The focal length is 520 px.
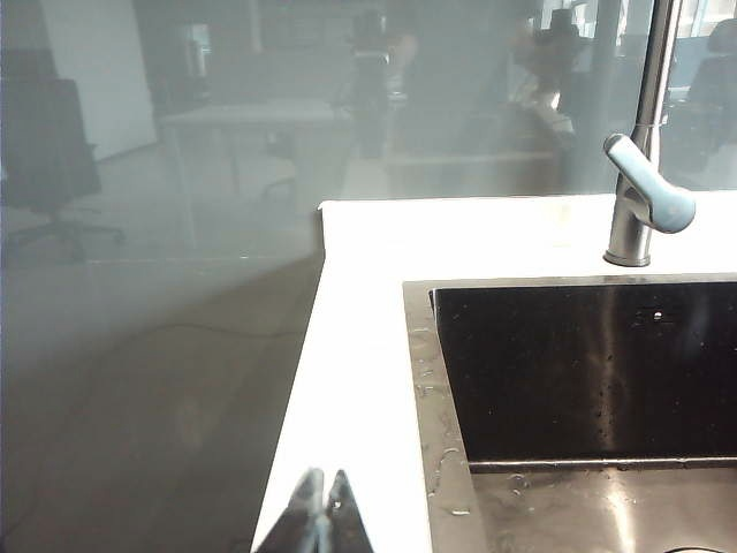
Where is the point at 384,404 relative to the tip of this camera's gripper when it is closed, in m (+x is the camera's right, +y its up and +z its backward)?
(0.013, -0.044, -0.241)

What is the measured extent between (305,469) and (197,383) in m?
0.496

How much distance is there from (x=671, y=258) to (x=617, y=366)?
146mm

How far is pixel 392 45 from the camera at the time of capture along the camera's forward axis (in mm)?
572

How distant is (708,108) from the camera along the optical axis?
1.945 ft

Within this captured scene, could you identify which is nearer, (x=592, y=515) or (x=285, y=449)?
(x=285, y=449)

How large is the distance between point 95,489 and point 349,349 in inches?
24.67

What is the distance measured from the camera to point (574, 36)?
56.6 centimetres

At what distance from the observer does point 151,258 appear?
2.162 ft

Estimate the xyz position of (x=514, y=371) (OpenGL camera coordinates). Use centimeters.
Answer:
(13.8, -9.5, -53.2)

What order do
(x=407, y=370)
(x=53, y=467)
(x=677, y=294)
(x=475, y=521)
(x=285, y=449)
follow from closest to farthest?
1. (x=475, y=521)
2. (x=285, y=449)
3. (x=407, y=370)
4. (x=677, y=294)
5. (x=53, y=467)

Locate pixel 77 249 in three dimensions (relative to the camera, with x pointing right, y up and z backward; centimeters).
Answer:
(-37.4, 3.5, -65.5)

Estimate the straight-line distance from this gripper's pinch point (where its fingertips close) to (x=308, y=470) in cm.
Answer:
19.9

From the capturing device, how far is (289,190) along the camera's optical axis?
24.78 inches

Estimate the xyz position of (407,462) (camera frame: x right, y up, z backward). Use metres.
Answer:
(0.016, -0.101, -0.285)

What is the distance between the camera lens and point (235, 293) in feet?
2.223

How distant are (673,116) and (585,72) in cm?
11.6

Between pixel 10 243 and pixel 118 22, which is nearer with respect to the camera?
pixel 118 22

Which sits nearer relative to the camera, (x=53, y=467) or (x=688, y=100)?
(x=688, y=100)

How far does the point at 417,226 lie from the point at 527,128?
168 mm

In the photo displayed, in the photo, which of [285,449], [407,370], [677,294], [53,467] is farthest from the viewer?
[53,467]

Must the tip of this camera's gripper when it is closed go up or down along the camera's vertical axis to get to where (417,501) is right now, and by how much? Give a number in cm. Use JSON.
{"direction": "down", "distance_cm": 7.2}

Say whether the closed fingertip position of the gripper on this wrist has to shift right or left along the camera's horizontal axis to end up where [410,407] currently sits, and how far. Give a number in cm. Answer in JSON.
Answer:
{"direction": "right", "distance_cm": 3.0}

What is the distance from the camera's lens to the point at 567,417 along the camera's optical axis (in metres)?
0.551

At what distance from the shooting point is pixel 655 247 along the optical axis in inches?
22.38

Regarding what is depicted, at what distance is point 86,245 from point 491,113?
515 mm

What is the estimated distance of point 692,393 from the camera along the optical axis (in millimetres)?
537
